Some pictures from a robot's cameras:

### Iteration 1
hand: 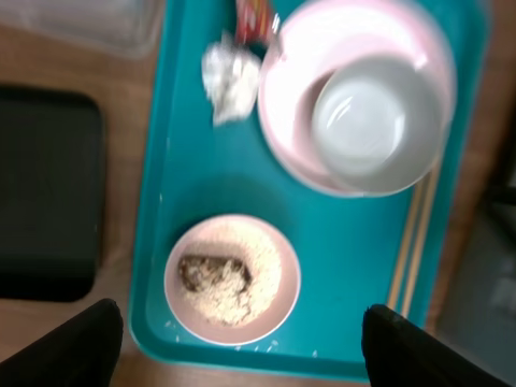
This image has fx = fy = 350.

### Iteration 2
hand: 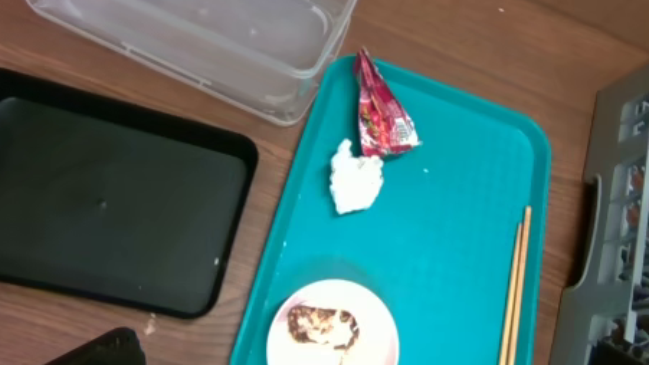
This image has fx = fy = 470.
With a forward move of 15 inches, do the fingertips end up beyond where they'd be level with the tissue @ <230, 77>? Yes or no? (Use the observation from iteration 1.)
yes
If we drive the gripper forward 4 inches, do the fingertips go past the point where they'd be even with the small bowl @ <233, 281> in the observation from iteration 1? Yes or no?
no
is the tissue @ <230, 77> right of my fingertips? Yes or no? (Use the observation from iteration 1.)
no
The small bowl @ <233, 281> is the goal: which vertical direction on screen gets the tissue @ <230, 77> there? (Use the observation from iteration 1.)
down
